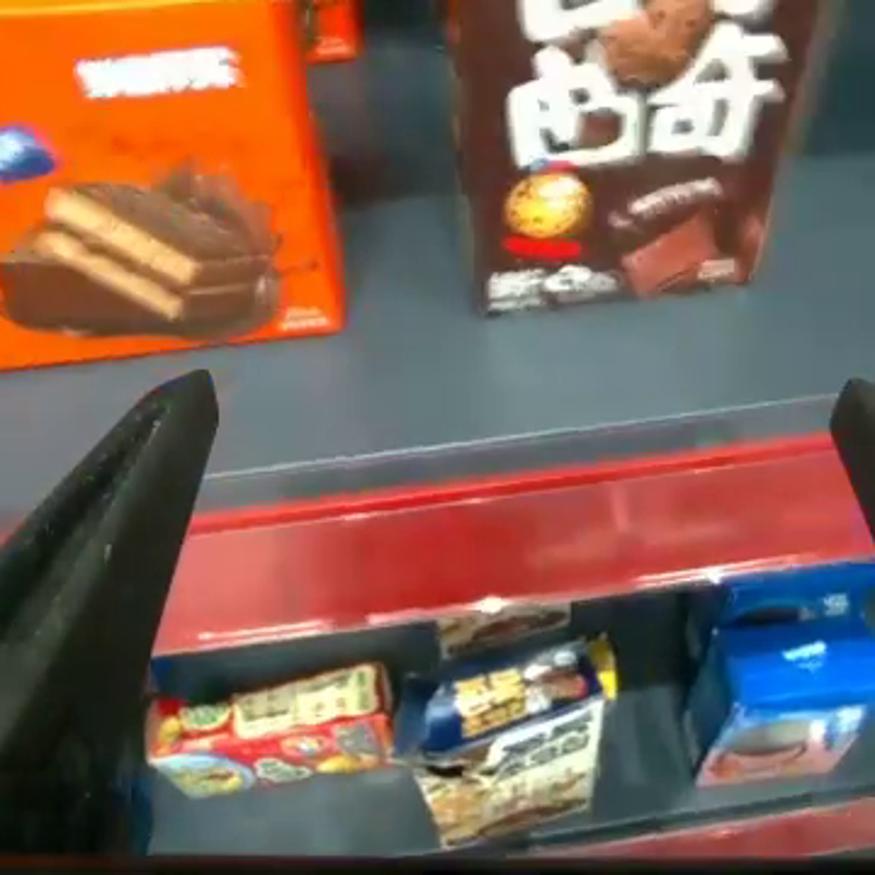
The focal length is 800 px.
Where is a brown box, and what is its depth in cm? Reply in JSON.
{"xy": [633, 100], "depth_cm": 20.2}
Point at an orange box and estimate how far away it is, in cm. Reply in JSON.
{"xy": [6, 185], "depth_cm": 20.1}
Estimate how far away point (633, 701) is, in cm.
60.4
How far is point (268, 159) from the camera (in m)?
0.201
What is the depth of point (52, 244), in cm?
21.6
